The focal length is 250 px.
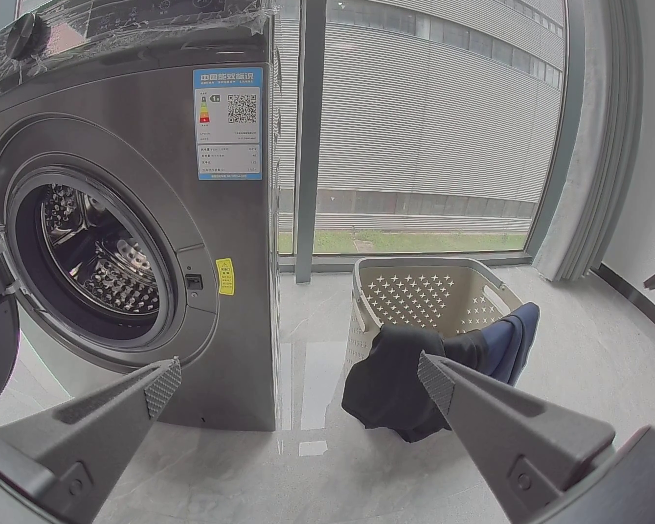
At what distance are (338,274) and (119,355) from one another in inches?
37.47

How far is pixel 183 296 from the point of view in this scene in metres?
0.316

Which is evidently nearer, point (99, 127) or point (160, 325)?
point (99, 127)

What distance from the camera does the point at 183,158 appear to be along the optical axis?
0.217 metres

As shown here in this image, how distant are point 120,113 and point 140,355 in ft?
1.301

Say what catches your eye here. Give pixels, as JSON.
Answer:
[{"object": "steel drum", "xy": [99, 250]}]

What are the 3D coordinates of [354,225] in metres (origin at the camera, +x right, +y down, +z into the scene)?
(0.127, -0.170, 1.181)

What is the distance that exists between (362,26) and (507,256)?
1470 millimetres

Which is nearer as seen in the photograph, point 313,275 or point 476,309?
point 476,309

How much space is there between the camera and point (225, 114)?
201mm

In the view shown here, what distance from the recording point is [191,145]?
8.30 inches

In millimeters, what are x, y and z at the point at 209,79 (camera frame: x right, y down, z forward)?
(-105, -167, 181)

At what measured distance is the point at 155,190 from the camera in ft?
0.762

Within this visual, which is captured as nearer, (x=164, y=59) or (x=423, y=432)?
(x=164, y=59)

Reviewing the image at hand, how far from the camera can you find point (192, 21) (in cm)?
14.2

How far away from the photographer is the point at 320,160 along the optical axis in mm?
993

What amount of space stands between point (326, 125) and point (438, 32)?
2.112 ft

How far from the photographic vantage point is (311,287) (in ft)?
3.595
